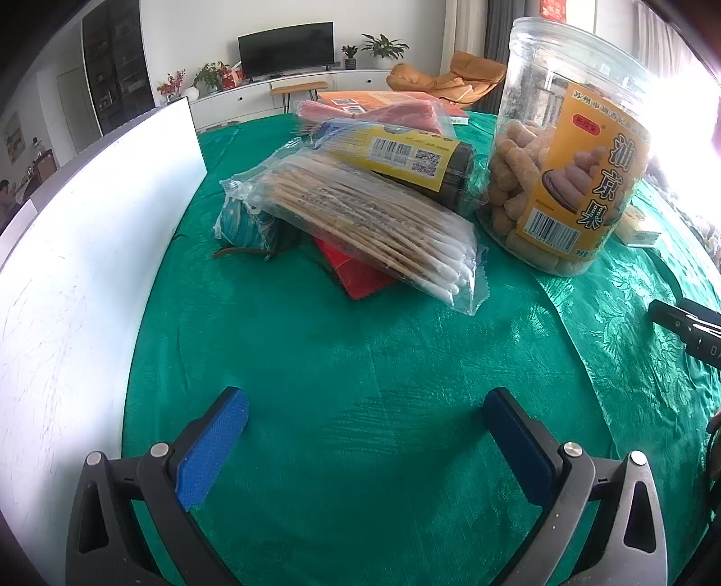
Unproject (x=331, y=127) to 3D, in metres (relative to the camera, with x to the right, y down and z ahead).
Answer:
(-0.027, -0.146, 0.186)

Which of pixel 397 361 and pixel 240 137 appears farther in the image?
pixel 240 137

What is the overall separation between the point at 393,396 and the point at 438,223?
9.9 centimetres

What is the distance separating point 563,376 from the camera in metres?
0.131

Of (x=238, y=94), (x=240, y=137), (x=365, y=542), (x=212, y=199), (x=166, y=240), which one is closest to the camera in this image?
(x=365, y=542)

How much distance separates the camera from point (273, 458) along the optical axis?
109mm

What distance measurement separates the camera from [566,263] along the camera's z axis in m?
0.163

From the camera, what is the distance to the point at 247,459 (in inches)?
4.25

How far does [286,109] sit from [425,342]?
2815 millimetres

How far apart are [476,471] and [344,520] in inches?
2.47

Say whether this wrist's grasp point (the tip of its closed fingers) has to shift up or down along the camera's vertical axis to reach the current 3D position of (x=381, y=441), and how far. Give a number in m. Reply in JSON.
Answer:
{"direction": "down", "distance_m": 0.024}

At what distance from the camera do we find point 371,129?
177 mm

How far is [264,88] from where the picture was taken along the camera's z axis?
72.34 inches

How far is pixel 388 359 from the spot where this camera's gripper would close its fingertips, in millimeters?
19

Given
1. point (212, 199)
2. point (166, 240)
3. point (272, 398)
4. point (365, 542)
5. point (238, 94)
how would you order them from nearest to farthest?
point (365, 542), point (272, 398), point (166, 240), point (212, 199), point (238, 94)

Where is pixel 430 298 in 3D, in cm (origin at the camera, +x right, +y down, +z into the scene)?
(3.9, -0.7, 16.3)

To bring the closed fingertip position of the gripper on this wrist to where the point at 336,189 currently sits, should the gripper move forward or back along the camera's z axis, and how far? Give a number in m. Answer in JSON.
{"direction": "forward", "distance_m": 0.022}

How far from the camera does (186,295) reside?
6.48 inches

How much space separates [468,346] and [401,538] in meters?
0.104

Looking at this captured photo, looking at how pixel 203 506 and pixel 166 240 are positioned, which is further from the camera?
pixel 166 240

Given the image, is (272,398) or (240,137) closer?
(272,398)

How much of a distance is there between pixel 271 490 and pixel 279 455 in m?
0.018

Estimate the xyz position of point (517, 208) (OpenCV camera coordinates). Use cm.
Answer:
(10.7, -7.2, 16.4)

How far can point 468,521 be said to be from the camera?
0.091 metres

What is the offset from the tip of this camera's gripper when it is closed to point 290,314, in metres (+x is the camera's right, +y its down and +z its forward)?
(-0.042, -0.032, 0.025)

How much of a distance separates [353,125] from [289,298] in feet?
0.464

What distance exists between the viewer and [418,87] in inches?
57.73
